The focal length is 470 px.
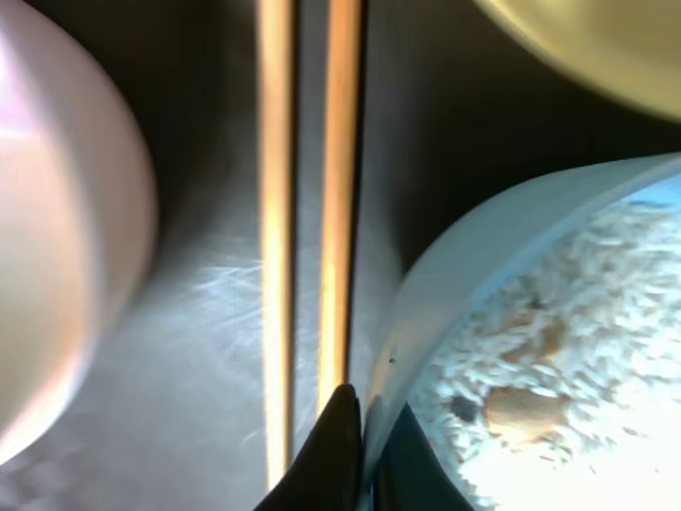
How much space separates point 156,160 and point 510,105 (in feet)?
0.312

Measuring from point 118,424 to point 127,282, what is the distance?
0.052m

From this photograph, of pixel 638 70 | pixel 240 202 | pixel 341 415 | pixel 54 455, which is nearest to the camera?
pixel 341 415

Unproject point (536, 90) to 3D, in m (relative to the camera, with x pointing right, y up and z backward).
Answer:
(0.049, 0.041, -0.114)

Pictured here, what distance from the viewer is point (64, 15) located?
12.3 cm

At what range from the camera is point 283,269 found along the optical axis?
135mm

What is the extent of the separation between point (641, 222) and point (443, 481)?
0.090m

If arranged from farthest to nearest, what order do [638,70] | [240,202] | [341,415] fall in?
1. [240,202]
2. [638,70]
3. [341,415]

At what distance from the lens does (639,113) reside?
113 mm

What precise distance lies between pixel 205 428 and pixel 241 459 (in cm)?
1.6

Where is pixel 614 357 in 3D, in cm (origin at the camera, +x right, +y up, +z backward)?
(7.4, -2.8, -12.4)

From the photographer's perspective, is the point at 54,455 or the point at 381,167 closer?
the point at 381,167

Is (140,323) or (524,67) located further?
(140,323)

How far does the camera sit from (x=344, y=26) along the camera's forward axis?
11.3 centimetres

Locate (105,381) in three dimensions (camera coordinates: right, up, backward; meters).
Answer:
(-0.075, -0.040, -0.154)

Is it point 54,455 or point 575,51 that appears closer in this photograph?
point 575,51

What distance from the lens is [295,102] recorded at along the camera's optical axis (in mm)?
122

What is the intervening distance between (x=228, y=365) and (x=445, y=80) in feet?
0.339

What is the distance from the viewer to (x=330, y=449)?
0.233 ft

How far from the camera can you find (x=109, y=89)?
12.6 centimetres

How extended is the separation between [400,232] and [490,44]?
0.172 feet

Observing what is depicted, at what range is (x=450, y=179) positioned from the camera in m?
0.123

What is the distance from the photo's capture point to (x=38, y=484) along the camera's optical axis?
0.170m
